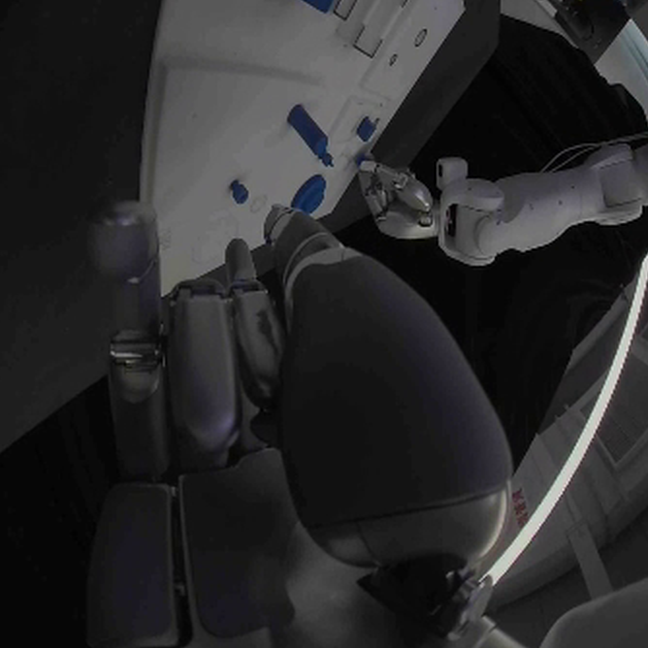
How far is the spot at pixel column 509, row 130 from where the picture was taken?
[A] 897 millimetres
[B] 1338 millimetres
[A] 897 millimetres

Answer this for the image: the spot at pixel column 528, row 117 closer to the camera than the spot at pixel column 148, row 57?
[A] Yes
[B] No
[B] No

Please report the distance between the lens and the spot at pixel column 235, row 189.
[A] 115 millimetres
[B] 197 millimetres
[B] 197 millimetres

